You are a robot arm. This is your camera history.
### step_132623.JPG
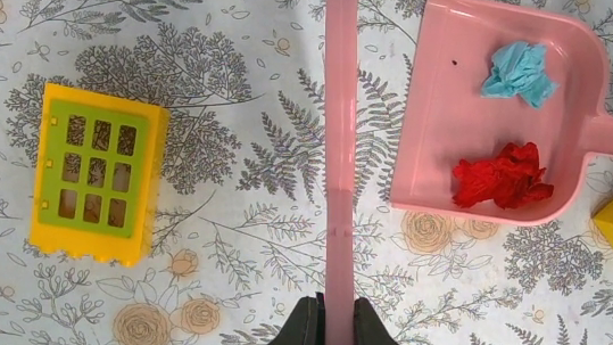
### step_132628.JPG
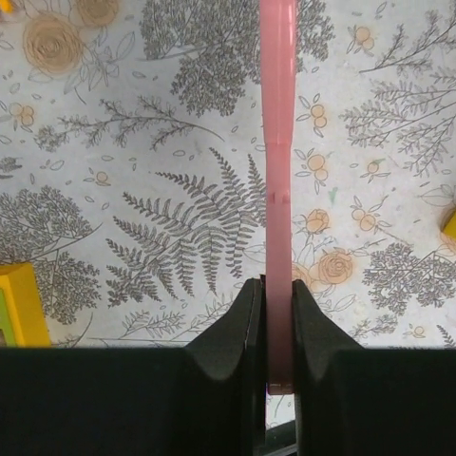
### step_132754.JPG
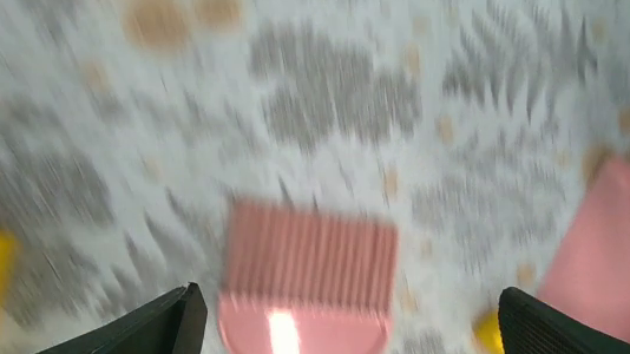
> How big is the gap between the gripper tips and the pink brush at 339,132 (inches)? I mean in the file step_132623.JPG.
It measures 2.1 in.
